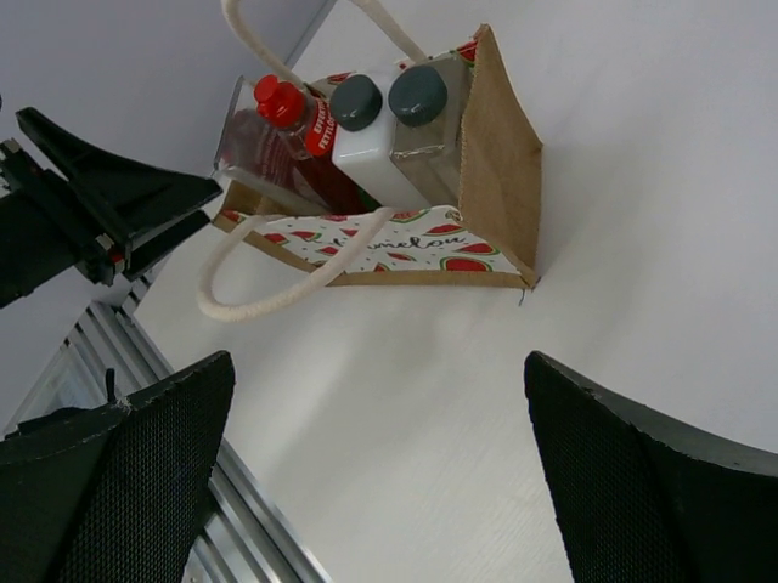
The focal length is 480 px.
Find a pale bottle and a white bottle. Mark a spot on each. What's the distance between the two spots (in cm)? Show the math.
Pale bottle: at (419, 97), depth ≈ 28.3 cm
White bottle: at (356, 103), depth ≈ 30.6 cm
Offset across the image ≈ 4.0 cm
Depth offset = 30.6 - 28.3 = 2.3 cm
Distance = √(offset across the image² + depth offset²) = √(4.0² + 2.3²) = 4.6 cm
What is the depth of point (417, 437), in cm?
41.5
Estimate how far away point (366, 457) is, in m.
0.43
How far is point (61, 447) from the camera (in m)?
0.08
